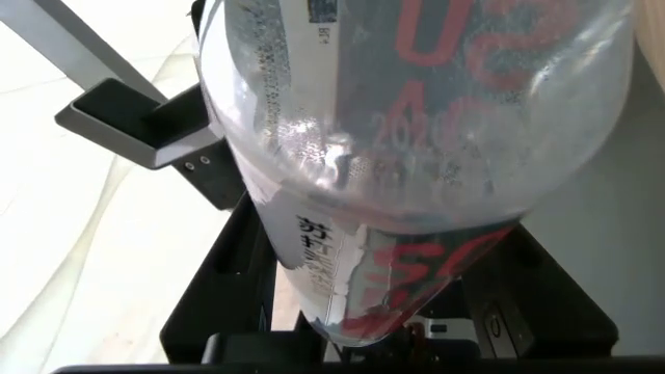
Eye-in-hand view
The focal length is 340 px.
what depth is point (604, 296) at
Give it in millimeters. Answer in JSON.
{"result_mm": 1111}
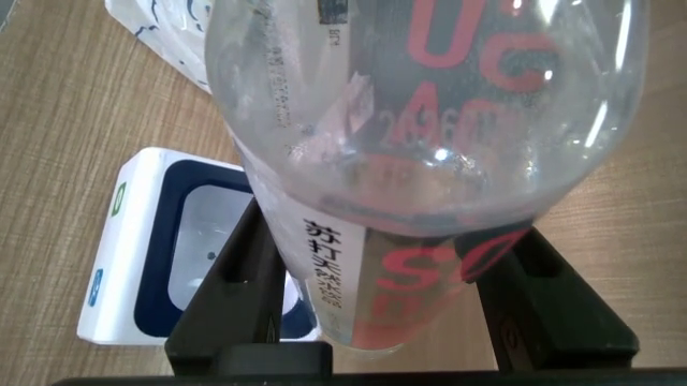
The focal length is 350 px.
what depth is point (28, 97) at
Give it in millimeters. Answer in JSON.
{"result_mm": 184}
